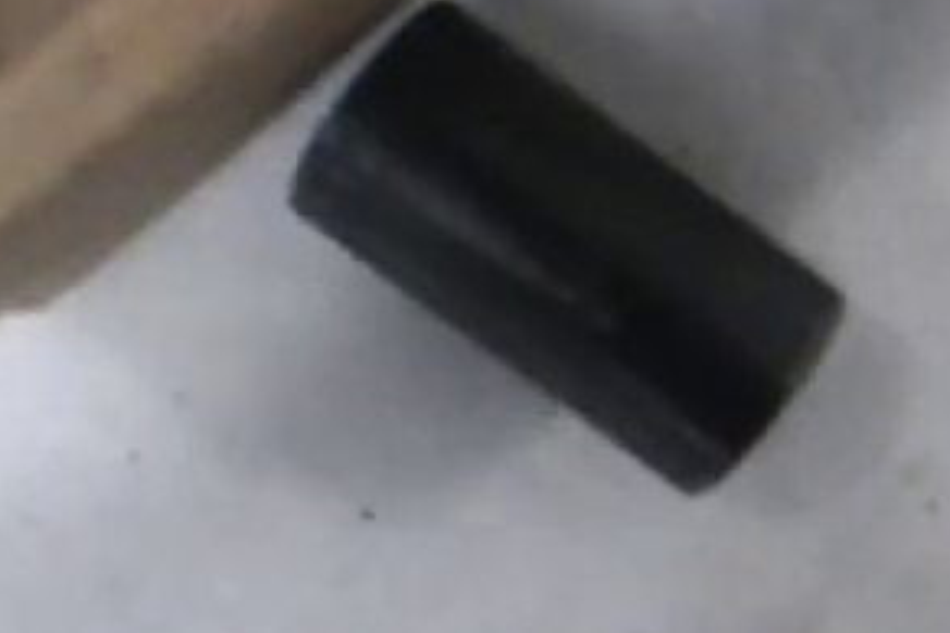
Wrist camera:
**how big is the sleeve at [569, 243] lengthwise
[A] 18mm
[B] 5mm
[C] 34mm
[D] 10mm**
C

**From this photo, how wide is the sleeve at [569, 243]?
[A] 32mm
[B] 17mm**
B

